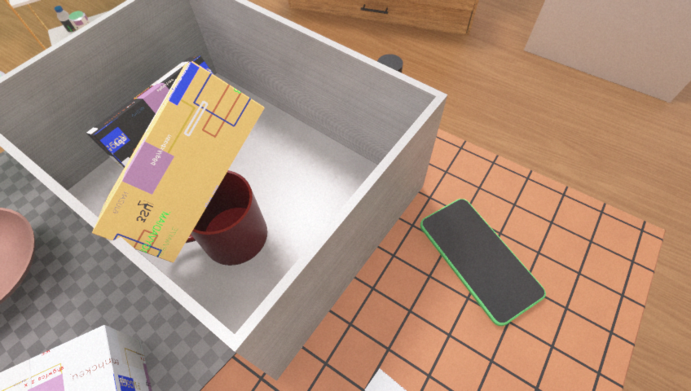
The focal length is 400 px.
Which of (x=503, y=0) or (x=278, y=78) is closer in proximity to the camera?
(x=278, y=78)

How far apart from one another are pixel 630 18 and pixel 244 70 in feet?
4.74

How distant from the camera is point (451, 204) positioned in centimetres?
52.1

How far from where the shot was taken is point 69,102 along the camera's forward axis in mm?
491

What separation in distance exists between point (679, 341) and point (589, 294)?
0.91 meters

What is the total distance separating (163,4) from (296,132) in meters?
0.24

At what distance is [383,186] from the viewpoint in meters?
0.38

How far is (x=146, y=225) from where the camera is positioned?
0.33 m

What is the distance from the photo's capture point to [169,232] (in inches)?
13.33

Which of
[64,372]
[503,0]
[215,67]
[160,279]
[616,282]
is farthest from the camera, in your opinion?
[503,0]

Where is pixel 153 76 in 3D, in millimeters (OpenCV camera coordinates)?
(-274, -170, 569)

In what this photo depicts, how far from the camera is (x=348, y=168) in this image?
1.830 ft

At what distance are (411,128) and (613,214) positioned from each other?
33.0 centimetres

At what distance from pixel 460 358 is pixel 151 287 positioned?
1.203ft

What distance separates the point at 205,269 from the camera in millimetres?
485

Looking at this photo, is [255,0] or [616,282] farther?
[255,0]

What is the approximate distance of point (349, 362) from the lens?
43.2 centimetres

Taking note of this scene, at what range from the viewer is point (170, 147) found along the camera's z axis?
321 mm

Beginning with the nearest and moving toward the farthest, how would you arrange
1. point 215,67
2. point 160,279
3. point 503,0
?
point 160,279
point 215,67
point 503,0

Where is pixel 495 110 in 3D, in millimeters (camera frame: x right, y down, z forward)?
(569, -324, 1518)

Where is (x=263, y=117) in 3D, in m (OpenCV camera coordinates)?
(-0.125, -0.119, 0.610)

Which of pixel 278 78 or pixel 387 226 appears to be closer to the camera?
pixel 387 226

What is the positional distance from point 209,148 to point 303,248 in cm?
20.3
